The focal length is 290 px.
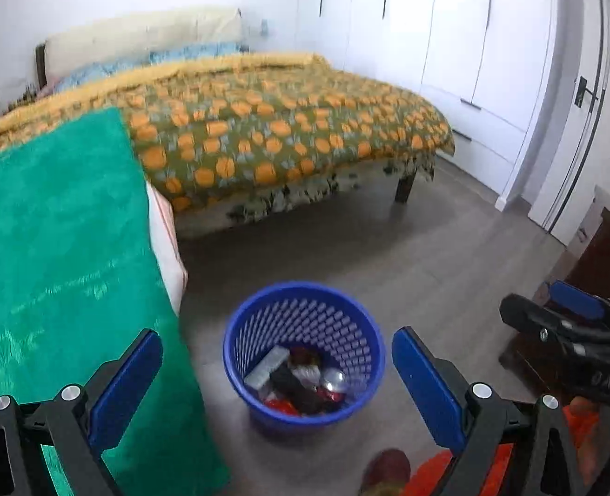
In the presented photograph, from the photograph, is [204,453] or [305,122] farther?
[305,122]

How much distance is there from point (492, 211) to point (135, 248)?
173.8 cm

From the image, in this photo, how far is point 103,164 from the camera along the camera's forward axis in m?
0.360

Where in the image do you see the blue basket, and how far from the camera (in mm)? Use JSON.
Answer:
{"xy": [305, 353], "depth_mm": 613}

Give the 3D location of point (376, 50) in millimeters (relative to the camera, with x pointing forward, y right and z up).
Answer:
(1730, 577, 1481)

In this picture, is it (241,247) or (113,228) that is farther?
(241,247)

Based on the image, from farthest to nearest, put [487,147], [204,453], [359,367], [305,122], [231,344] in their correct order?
[487,147], [305,122], [359,367], [231,344], [204,453]

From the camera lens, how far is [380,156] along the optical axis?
790 mm

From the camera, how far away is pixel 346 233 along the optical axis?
41.78 inches

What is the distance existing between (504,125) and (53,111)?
2205mm

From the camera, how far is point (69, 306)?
0.551ft

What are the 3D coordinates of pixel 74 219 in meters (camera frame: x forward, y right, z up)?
(0.253, -0.268, 0.036)

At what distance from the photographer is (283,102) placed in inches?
26.89

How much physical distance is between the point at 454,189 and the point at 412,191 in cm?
37.4

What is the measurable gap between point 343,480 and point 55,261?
2.108 feet

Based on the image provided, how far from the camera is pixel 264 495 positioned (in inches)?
16.36

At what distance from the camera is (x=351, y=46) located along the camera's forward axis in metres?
1.897

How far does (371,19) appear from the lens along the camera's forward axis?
1.620 m
